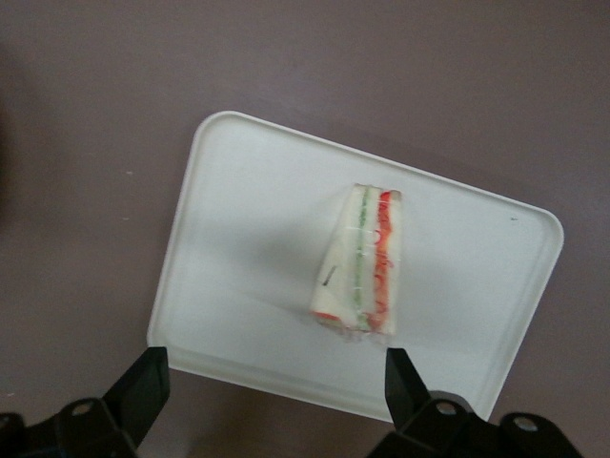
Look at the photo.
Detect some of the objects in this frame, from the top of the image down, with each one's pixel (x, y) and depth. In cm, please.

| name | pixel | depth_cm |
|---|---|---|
| white tray | [260, 202] | 36.4 |
| wrapped sandwich | [355, 289] | 30.1 |

